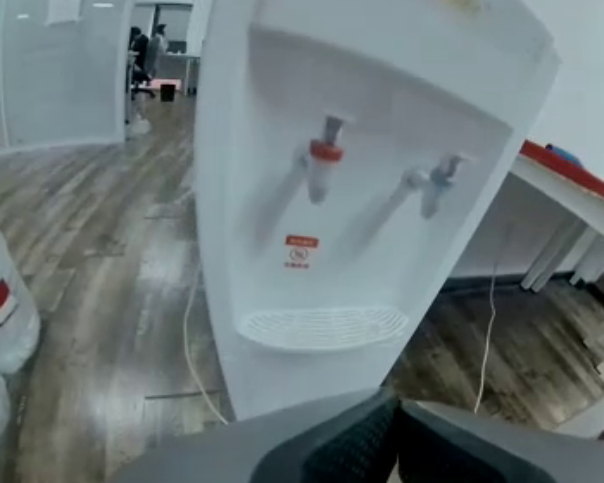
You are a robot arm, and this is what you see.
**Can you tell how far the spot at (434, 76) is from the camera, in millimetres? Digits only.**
169

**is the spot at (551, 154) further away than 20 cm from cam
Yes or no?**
yes

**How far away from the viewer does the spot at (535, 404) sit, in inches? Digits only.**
23.1

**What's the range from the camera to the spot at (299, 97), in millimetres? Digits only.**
188

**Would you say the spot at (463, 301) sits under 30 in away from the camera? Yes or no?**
no

